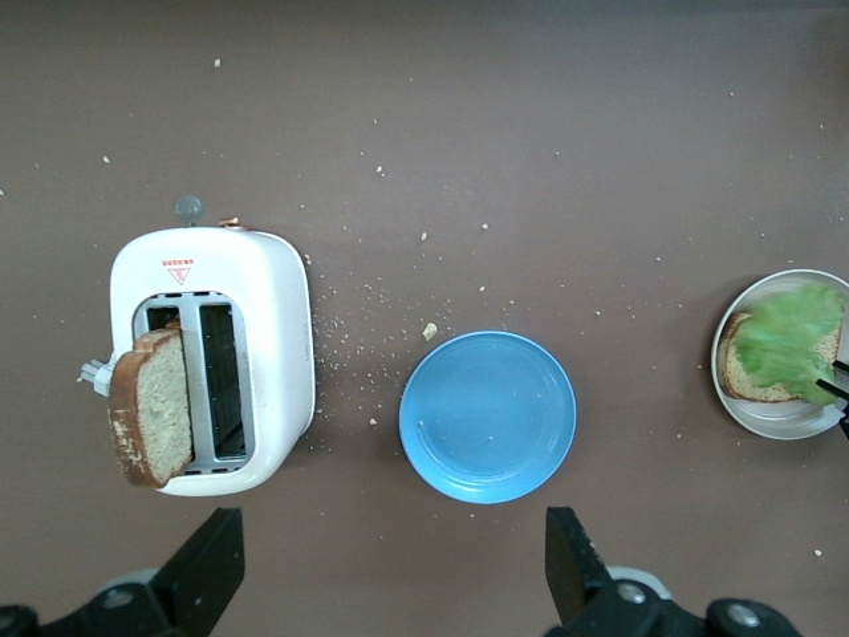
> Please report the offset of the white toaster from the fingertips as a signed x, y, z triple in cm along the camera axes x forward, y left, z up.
[25.4, 11.8, 7.6]
